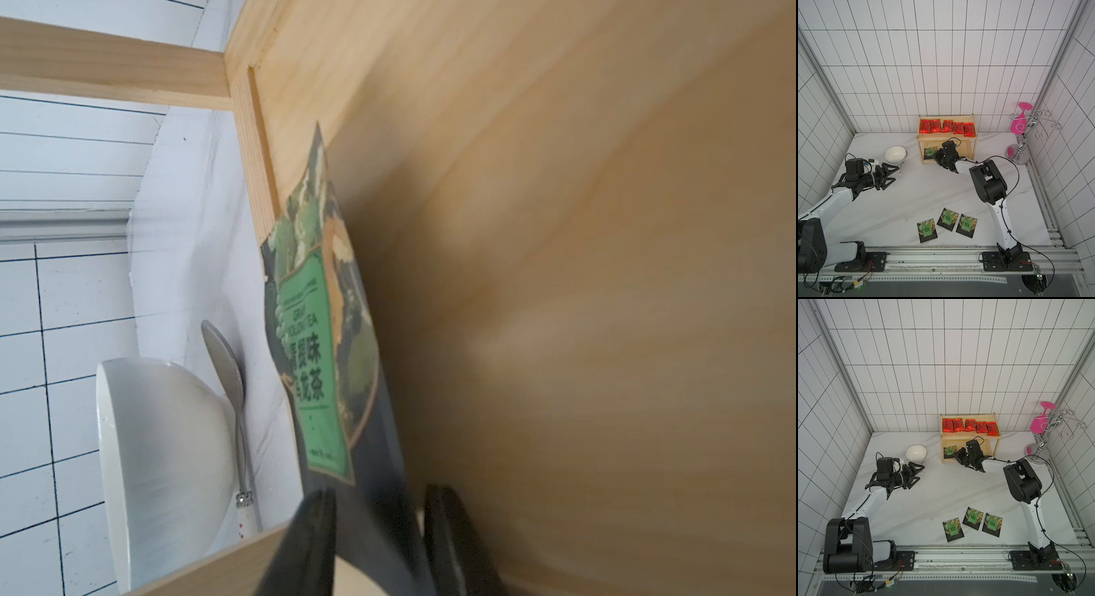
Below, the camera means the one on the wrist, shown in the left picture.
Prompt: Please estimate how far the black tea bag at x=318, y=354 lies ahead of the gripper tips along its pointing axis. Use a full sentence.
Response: The approach-axis offset between the TCP and the black tea bag at x=318, y=354 is 0.025 m.

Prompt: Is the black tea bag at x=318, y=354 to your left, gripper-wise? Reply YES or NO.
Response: YES

